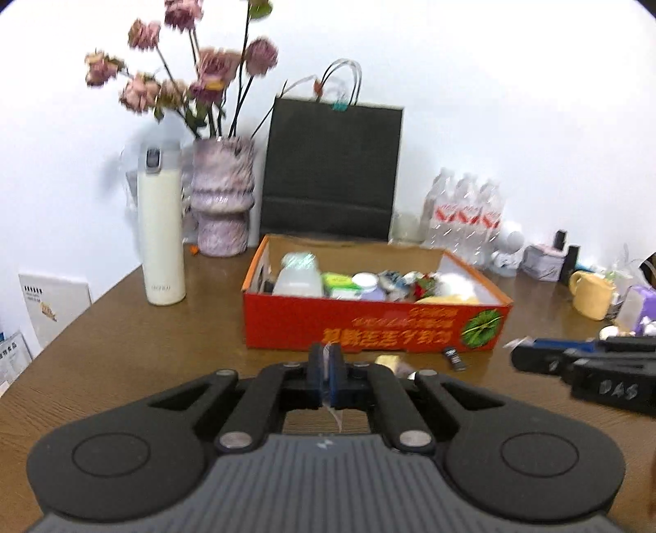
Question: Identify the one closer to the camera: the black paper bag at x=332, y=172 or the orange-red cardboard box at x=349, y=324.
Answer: the orange-red cardboard box

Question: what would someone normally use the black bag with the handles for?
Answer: it's normally used for carrying shopping or gifts.

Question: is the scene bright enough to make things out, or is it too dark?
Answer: it's bright enough, with the table and the things on it easy to make out.

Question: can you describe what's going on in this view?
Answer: a dark gripper sits in the foreground, facing a brown wooden table against a white wall. on the table there's an open red box full of small items, with a vase of dusty pink flowers, a pale bottle, a black paper bag and some clear water bottles around it. more odds and ends and another dark device are over on the right.

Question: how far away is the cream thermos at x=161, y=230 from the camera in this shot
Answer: approx. 36.1 cm

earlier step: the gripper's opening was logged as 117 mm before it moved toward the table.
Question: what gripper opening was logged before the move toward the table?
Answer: the logged opening was 117 mm.

